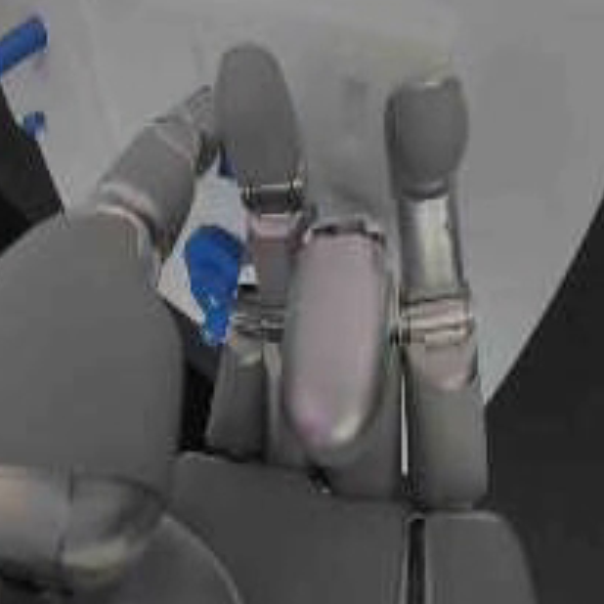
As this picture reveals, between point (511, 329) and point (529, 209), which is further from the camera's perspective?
point (511, 329)

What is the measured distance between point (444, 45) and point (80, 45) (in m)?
0.178

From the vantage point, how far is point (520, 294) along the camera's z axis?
13.8 cm

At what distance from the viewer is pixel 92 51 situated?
17.4 cm

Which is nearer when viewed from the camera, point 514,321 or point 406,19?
point 406,19

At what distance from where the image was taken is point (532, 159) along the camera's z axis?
0.108 metres

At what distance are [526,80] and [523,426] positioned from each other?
13.2 cm

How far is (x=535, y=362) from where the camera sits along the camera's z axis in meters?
0.153

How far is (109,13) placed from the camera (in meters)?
0.152

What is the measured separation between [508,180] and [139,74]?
0.161 meters

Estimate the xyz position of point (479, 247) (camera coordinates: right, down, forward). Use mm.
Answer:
(62, -13, 135)

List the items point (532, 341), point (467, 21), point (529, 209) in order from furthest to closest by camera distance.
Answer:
point (532, 341) → point (529, 209) → point (467, 21)

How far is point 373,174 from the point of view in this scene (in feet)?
0.445

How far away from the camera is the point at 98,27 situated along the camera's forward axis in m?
0.161

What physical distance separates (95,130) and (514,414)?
26.5cm

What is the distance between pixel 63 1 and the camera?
0.153 metres

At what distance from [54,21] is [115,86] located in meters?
0.048

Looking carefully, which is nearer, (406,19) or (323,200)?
(406,19)

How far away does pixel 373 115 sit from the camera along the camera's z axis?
12.3 centimetres

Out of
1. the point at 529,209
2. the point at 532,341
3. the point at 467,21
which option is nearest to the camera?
the point at 467,21

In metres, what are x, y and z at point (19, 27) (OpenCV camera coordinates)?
(-0.145, -0.115, 0.153)

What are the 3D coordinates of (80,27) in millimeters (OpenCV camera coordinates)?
(-110, -113, 164)

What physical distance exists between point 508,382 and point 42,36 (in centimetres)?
26.9
